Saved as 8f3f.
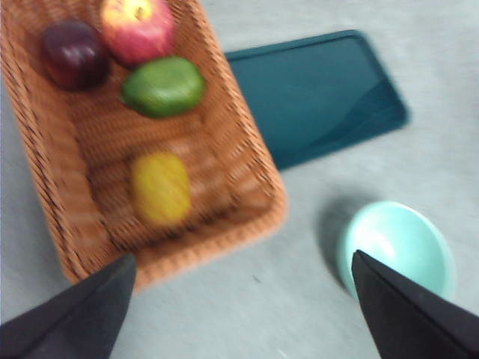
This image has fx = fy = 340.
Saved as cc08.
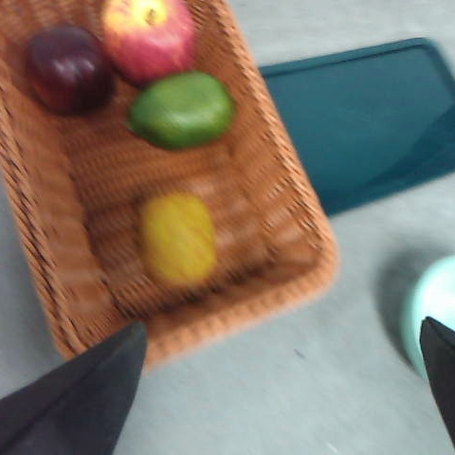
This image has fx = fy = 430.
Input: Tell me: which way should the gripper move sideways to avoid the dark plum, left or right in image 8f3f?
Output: right
